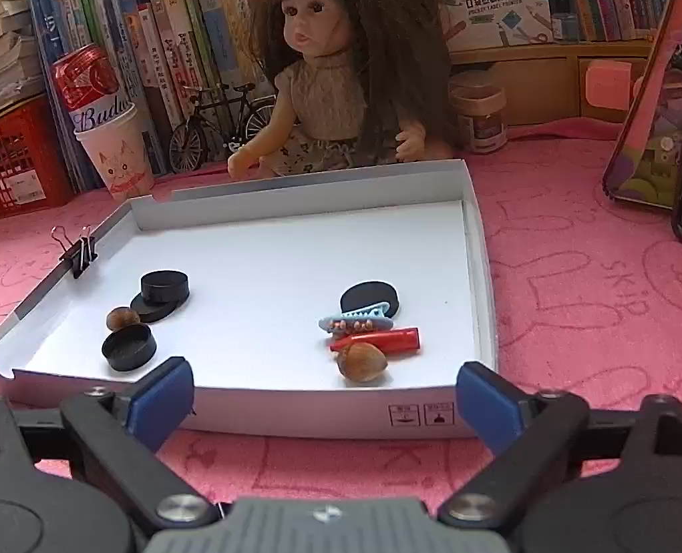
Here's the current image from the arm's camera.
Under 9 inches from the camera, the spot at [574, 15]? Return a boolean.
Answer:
False
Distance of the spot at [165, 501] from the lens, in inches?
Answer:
2.3 inches.
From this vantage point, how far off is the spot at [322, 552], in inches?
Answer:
2.0 inches.
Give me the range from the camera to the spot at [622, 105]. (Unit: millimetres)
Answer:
328 millimetres.
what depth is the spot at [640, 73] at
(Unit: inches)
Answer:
12.5 inches.
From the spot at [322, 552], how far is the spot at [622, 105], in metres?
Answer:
0.391 metres.
